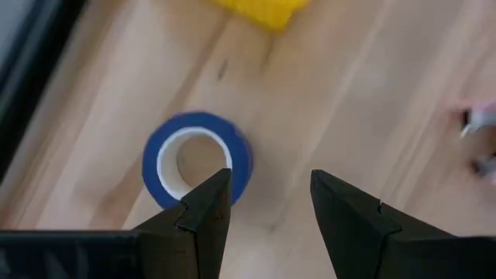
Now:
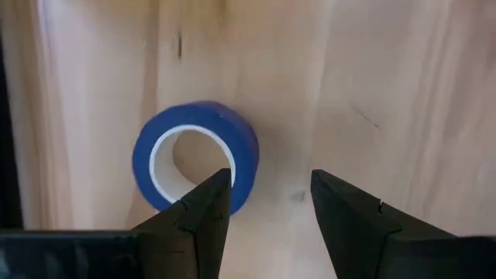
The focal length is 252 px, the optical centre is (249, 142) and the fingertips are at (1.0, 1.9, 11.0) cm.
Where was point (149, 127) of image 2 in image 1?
[163, 128]
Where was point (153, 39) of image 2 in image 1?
[201, 61]
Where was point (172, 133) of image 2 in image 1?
[182, 134]
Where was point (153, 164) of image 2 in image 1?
[160, 161]
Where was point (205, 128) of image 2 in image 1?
[211, 131]
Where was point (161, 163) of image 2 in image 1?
[168, 161]
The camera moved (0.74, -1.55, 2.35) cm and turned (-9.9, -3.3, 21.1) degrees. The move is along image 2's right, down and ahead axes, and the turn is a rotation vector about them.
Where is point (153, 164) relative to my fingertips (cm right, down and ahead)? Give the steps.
In image 1: (160, 161)
Lens distortion: small
With the camera's turn undone = (160, 161) rotated by (9.9, 3.3, -21.1) degrees = (181, 146)
Parallax in x = 181 - 153 = 28 px
Pixels from centre = 181 - 249 = -68 px
Depth = (focal length · move right - pixels from centre · move ahead) / parallax = (252 · 0.74 - (-68) · 2.35) / 28 = (186.48 - (-159.8)) / 28 = 346.28 / 28 = 12.4 cm
Right of the camera = (x - centre x) · depth / focal length = (153 - 249) · 12.4 / 252 = -4.7 cm
Down from the camera = (y - centre y) · depth / focal length = (164 - 142) · 12.4 / 252 = 1.1 cm
Offset = (right, down, depth) - fingertips = (-4.7, 1.1, 12.4) - (1.0, 1.9, 11.0) = (-5.7, -0.8, 1.4) cm
Between the fingers? no
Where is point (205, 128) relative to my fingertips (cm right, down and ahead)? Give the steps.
In image 1: (211, 131)
Lens distortion: small
With the camera's turn undone = (211, 131) rotated by (9.9, 3.3, -21.1) degrees = (215, 100)
Parallax in y = 100 - 128 = -28 px
Pixels from centre = 100 - 142 = -42 px
Depth = (focal length · move down - pixels from centre · move ahead) / parallax = (252 · (-1.55) - (-42) · 2.35) / (-28) = (-390.6 - (-98.7)) / (-28) = -291.9 / (-28) = 10.4 cm
Right of the camera = (x - centre x) · depth / focal length = (205 - 249) · 10.4 / 252 = -1.8 cm
Down from the camera = (y - centre y) · depth / focal length = (128 - 142) · 10.4 / 252 = -0.6 cm
Offset = (right, down, depth) - fingertips = (-1.8, -0.6, 10.4) - (1.0, 1.9, 11.0) = (-2.8, -2.5, -0.6) cm
Between the fingers? no
